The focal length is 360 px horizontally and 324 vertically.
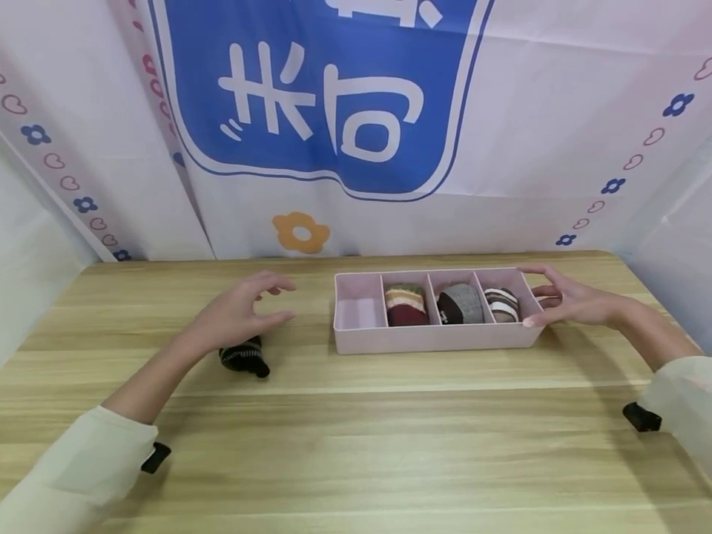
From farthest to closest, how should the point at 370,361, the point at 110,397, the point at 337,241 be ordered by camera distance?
the point at 337,241, the point at 370,361, the point at 110,397

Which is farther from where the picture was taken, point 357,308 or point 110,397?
point 357,308

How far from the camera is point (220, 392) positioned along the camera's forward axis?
1.537 ft

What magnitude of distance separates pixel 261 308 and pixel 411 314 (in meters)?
0.235

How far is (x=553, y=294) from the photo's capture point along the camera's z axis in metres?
0.543

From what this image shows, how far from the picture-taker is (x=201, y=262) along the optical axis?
67.2 centimetres

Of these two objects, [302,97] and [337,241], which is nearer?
[302,97]

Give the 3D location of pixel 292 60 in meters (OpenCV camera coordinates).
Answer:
(-0.076, -0.275, 0.429)

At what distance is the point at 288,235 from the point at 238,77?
281mm

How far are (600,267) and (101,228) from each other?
2.978 feet

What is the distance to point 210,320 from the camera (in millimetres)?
379

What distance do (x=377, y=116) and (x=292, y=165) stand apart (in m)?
0.153

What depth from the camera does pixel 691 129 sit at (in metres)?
0.488

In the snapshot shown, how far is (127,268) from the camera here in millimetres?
664

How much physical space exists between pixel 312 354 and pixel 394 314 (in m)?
0.134

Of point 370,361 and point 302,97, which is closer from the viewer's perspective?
point 302,97

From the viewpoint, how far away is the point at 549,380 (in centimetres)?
47.8

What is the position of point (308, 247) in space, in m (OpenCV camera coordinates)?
(-0.087, -0.041, 0.658)

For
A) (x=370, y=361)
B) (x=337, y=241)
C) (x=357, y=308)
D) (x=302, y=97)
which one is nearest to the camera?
(x=302, y=97)

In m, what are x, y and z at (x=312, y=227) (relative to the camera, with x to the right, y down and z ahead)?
(-0.076, -0.077, 0.629)

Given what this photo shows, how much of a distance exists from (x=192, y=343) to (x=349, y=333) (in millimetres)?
198

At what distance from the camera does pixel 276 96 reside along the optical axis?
18.13 inches

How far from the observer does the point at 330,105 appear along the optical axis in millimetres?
436
